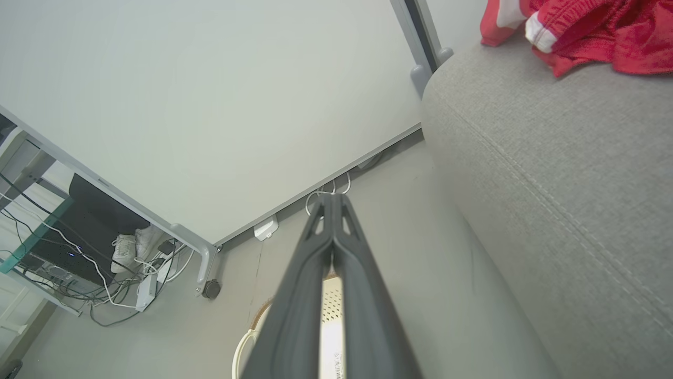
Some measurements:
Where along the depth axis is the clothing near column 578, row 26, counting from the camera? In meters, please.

0.211 meters

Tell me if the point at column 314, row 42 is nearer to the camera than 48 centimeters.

no

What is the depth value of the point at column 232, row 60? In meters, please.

0.631 meters

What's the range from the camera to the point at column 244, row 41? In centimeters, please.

60.9 centimeters

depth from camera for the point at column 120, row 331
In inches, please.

45.6 inches

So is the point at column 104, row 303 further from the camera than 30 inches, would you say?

yes

